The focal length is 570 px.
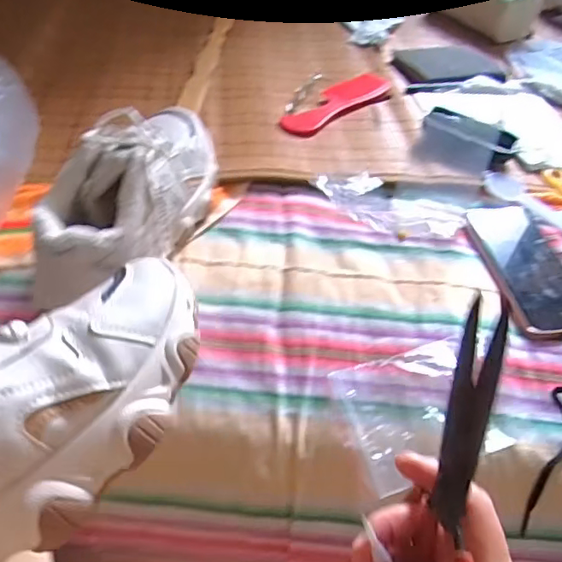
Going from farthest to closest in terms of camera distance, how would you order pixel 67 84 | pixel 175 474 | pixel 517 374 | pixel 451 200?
pixel 67 84, pixel 451 200, pixel 517 374, pixel 175 474

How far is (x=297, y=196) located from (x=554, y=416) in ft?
1.034

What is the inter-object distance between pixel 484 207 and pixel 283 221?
234 mm

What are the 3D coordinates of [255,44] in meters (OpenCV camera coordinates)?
(-0.040, -0.378, 0.906)

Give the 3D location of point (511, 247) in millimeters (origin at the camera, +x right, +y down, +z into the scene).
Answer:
(238, -35, 584)

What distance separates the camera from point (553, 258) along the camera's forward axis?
0.576 metres

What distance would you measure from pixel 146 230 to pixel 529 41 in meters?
0.907

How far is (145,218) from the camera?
1.478ft

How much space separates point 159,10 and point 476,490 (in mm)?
944

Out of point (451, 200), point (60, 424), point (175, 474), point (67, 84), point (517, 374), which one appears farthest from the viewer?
point (67, 84)

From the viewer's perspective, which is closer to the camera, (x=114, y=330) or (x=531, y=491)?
(x=114, y=330)

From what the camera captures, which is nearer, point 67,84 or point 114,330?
point 114,330

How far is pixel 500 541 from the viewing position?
0.895ft

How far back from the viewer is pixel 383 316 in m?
0.503

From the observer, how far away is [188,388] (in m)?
0.449

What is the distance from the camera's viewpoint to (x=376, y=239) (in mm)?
568

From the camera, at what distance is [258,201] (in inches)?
23.02

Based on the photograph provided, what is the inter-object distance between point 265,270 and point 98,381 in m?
0.298

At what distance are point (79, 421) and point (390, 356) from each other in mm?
297

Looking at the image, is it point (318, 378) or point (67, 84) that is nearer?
point (318, 378)

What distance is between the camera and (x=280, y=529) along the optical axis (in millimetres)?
437

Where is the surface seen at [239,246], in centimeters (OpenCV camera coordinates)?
(-4.0, -3.3, 54.3)

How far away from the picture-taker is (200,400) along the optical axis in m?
0.445
